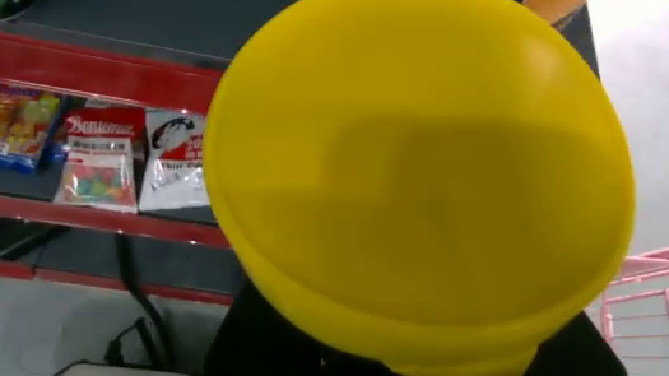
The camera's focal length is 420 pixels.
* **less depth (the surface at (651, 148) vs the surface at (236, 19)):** The surface at (236, 19)
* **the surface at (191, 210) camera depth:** 654 mm
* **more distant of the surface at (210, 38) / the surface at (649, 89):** The surface at (649, 89)
